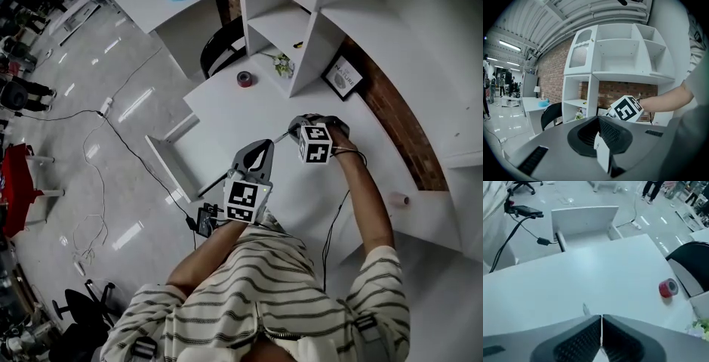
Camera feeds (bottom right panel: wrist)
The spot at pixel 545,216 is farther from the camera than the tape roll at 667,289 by 96.7 cm.
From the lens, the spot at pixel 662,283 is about 36.2 cm away.
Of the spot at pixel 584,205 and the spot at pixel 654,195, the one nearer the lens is the spot at pixel 584,205.
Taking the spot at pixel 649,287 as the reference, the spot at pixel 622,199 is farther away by 166.5 cm.
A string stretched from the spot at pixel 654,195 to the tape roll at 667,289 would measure 318.2 cm.
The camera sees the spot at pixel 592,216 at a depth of 56.4 cm.
